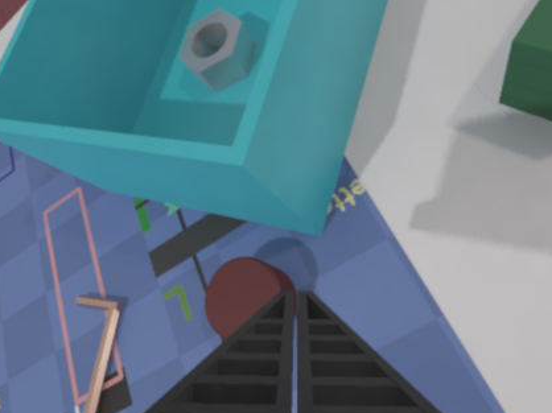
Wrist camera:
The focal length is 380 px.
In the pointing direction, the distance still to close between the jaws and point (120, 285) is 11.1 cm.
The hex key near (98, 370) lies ahead of the gripper tips, along the gripper axis, by 8.3 cm.
The TCP reaches point (13, 191) after a tool-frame translation of 21.7 cm left, 0.9 cm up and 18.6 cm forward.
Depth-wise, along the approach, the bin near (135, 78) lies in front of the fingers by 16.4 cm.
Aligning the TCP with the bin near (135, 78) requires a shift to the left.
In the pointing direction, the distance still to close between the jaws and the nut near (227, 60) is 13.2 cm.
Measured from the fingertips, the cylinder near (242, 292) is 6.5 cm away.
Compared with the jaws, the nut near (227, 60) is off to the left.
